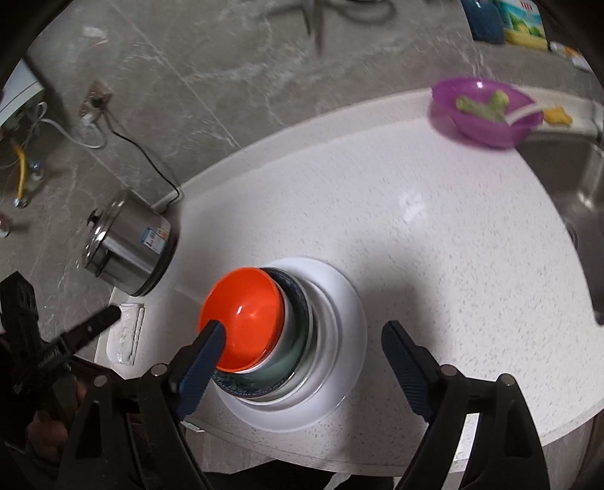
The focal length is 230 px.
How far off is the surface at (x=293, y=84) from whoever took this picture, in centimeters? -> Roughly 34.2 cm
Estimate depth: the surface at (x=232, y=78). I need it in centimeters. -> Roughly 32.9 cm
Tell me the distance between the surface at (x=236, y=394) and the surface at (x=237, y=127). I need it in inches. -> Roughly 19.6 in
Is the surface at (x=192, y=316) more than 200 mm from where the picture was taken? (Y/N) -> Y
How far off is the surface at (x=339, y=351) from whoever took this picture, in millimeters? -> Roughly 214 mm
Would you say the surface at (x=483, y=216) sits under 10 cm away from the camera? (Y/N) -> N
